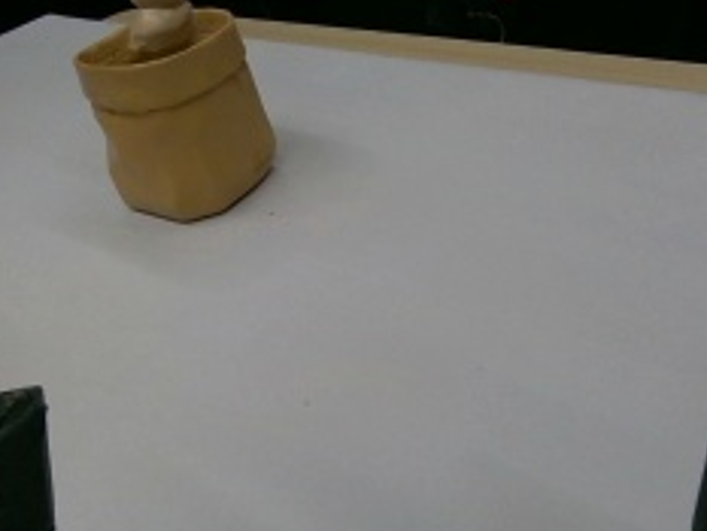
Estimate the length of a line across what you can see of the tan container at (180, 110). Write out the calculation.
Physical size ≈ 7.3 cm
Edges: (160, 57), (212, 213)
Size in the image = √((212 − 160)² + (213 − 57)²) = 164 px
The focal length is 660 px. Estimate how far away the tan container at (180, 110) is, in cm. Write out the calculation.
Depth = focal length × physical size / size in the image = 660 × 7.3 / 164 = 29.4 cm
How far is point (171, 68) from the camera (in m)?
0.27
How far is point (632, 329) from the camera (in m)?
0.23
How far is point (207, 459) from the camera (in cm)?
21.5
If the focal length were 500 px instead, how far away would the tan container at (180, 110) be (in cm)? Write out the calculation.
Depth = focal length × physical size / size in the image = 500 × 7.3 / 164 = 22.3 cm
